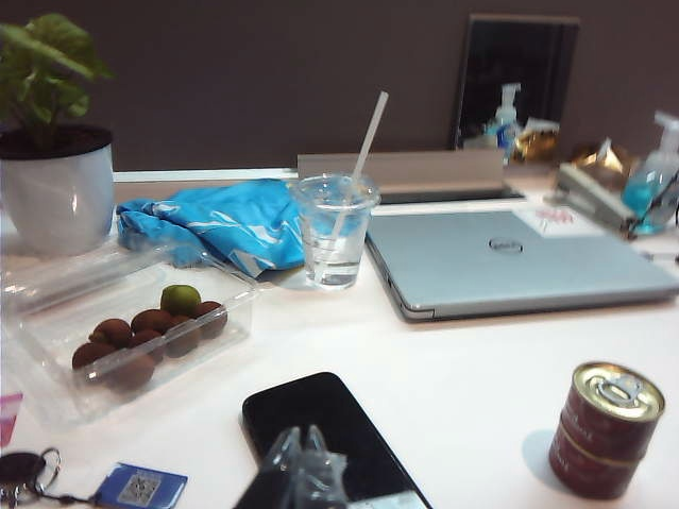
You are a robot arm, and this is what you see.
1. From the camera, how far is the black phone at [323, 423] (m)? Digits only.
0.349
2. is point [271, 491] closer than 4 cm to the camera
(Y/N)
N
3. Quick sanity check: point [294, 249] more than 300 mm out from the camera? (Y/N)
Y
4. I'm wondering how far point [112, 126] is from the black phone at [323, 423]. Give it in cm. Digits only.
61.1
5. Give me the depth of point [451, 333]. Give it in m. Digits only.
0.468
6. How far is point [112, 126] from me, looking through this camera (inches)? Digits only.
29.5
